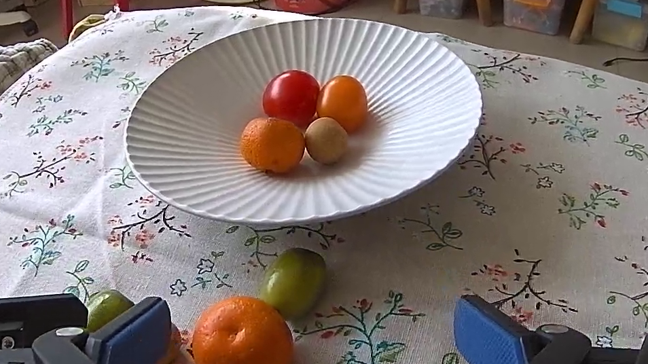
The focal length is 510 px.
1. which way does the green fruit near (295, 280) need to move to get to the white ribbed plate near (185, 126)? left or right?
left
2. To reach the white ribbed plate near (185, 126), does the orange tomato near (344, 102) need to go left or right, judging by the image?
left
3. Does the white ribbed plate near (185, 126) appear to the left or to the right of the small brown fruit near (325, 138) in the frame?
left
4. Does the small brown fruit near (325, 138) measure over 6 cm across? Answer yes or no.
No.
